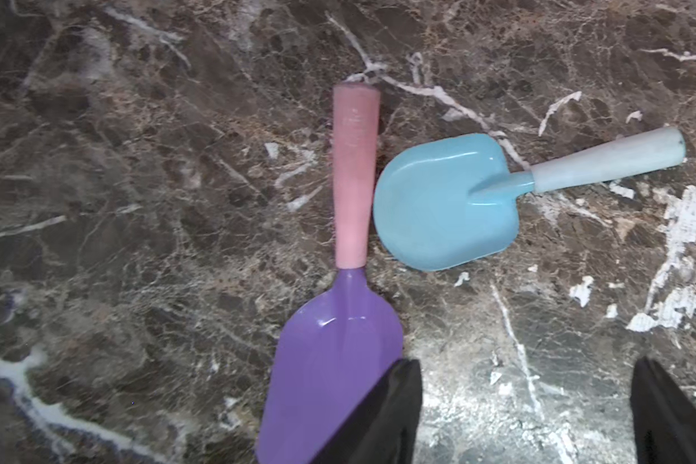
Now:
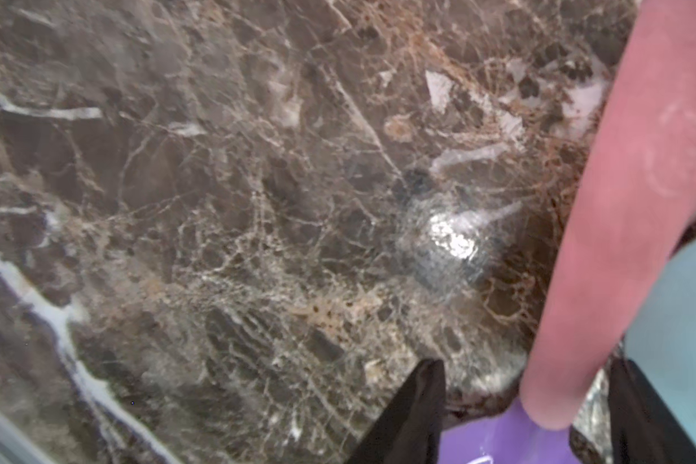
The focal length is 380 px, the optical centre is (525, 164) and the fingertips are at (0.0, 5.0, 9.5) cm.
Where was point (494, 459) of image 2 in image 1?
[336, 316]
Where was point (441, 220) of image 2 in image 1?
[284, 207]
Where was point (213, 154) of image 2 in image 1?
[147, 216]
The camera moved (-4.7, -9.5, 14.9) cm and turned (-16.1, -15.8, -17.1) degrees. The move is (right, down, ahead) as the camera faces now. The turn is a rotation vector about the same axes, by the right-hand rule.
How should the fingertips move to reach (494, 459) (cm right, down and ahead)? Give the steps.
Match in image 1: (336, 316)
Lens distortion: small
With the camera's turn undone = (336, 316) rotated by (16.1, 15.8, 17.1) degrees = (443, 156)
Shift in y = 156 − 459 = -303 px
Pixels from centre = 156 − 164 = -8 px
Depth = (focal length × move down − pixels from centre × move ahead) ÷ shift = (380 × (-9.5) − (-8) × 14.9) ÷ (-303) = (-3610 − (-119.2)) ÷ (-303) = -3490.8 ÷ (-303) = 11.5 cm
Right of the camera ≈ -0.9 cm
Down from the camera ≈ 8.4 cm
From the fingertips = (right, down, depth) − fingertips = (-0.9, 8.4, 11.5) − (0.0, 5.0, 9.5) = (-0.9, 3.4, 2.0) cm
Between the fingers? no
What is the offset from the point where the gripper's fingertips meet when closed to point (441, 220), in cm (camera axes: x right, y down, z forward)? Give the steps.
Match in image 1: (284, 207)
Lens distortion: small
With the camera's turn undone = (284, 207) rotated by (16.1, 15.8, 17.1) degrees = (420, 50)
Shift in y = 50 − 220 = -170 px
Pixels from centre = 50 − 164 = -114 px
Depth = (focal length × move down − pixels from centre × move ahead) ÷ shift = (380 × (-9.5) − (-114) × 14.9) ÷ (-170) = (-3610 − (-1698.6)) ÷ (-170) = -1911.4 ÷ (-170) = 11.2 cm
Right of the camera = (x − centre x) × depth ÷ focal length = (441 − 525) × 11.2 ÷ 380 = -2.5 cm
Down from the camera = (y − centre y) × depth ÷ focal length = (220 − 164) × 11.2 ÷ 380 = 1.7 cm
From the fingertips = (right, down, depth) − fingertips = (-2.5, 1.7, 11.2) − (0.0, 5.0, 9.5) = (-2.5, -3.3, 1.7) cm
Between the fingers? no
